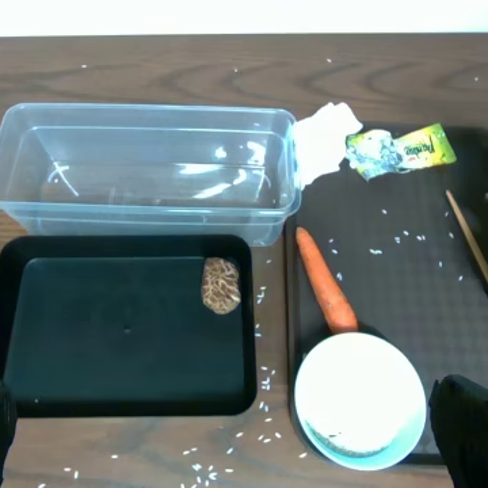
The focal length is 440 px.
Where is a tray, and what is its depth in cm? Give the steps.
Pixel: (107, 344)
Endpoints: (114, 237), (114, 415)
Span in pixels = 415 - 237 = 178 px
Real span ≈ 18.7 cm
Distance from the camera = focal length · real span / span in pixels = 440 · 18.7 / 178 = 46.2 cm
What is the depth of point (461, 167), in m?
0.566
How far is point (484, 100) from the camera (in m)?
0.620
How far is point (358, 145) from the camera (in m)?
0.557
